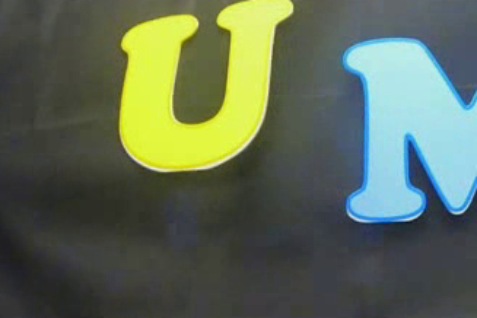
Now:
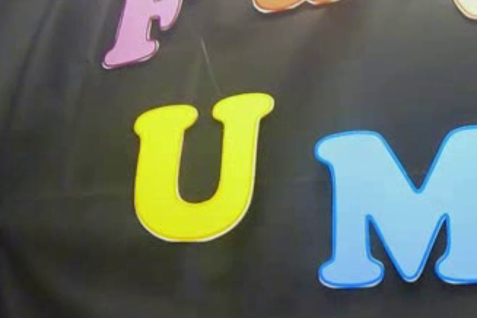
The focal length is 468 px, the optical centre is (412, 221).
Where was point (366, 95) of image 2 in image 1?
[404, 1]
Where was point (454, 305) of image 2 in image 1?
out of view
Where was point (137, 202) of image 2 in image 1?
[123, 127]
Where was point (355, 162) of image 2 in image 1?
[392, 73]
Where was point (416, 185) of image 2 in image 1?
[464, 101]
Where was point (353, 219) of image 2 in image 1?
[389, 139]
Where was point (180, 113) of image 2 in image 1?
[177, 23]
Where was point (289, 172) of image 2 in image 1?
[310, 86]
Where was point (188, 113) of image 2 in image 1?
[188, 23]
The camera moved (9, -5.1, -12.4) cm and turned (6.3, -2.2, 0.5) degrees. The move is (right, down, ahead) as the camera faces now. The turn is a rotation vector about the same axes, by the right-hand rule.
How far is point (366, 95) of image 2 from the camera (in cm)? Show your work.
Same point in image 1: (404, 1)
Lens distortion: too large to triangulate
Depth by eye: about 79.1 cm
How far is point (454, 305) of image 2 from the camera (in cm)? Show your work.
Same point in image 1: out of view, so can't triangulate
Depth by eye: about 73.3 cm
